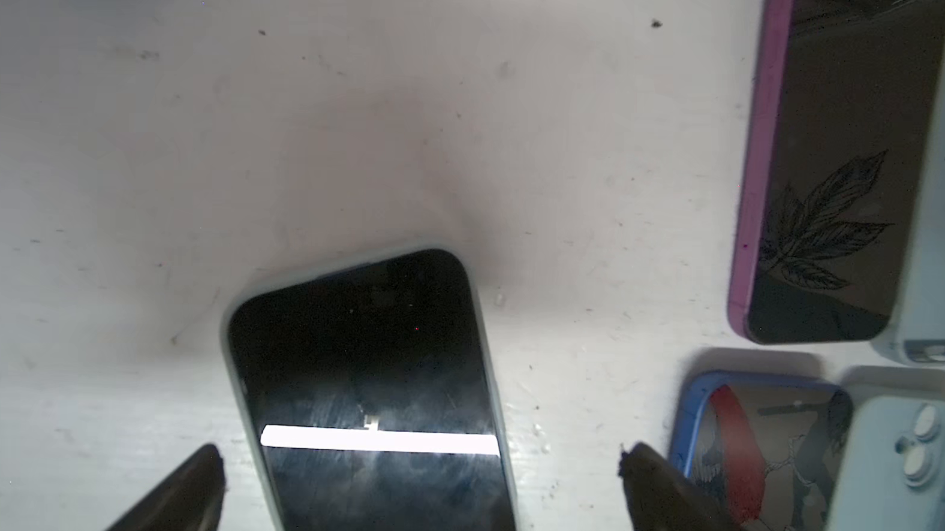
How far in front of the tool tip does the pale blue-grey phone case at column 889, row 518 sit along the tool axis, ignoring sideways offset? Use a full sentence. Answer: To be level with the pale blue-grey phone case at column 889, row 518, the gripper must still advance 0.045 metres.
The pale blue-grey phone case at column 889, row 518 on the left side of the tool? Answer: no
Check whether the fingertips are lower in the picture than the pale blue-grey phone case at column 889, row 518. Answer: No.
